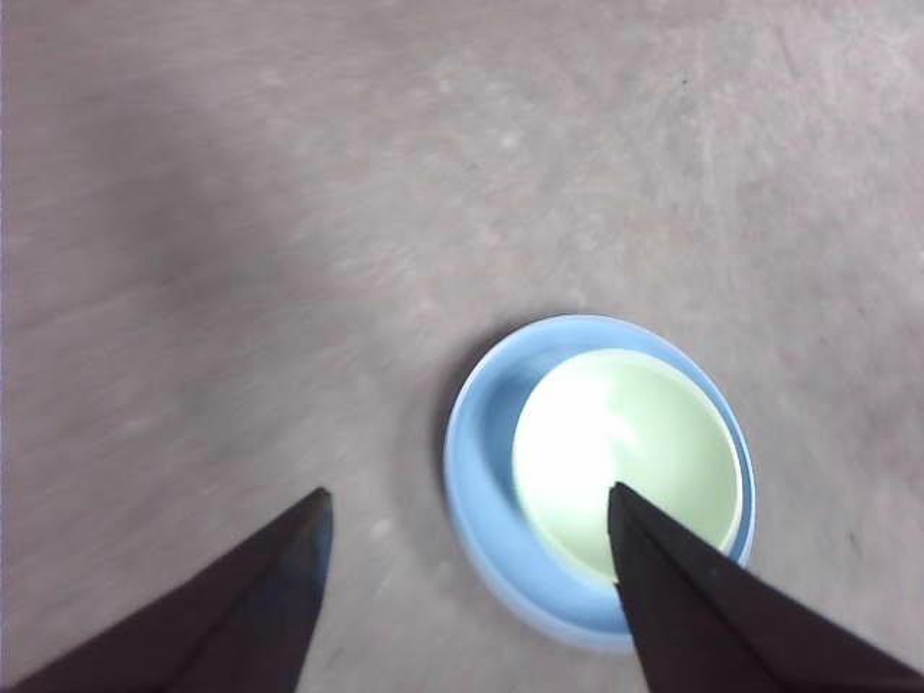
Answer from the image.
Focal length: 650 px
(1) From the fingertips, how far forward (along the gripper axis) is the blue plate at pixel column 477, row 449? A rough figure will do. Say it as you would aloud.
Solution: Twenty-five centimetres.
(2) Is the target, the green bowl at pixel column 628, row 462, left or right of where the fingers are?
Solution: Right.
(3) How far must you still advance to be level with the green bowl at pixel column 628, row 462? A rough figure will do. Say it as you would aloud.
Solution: Twenty-seven centimetres.
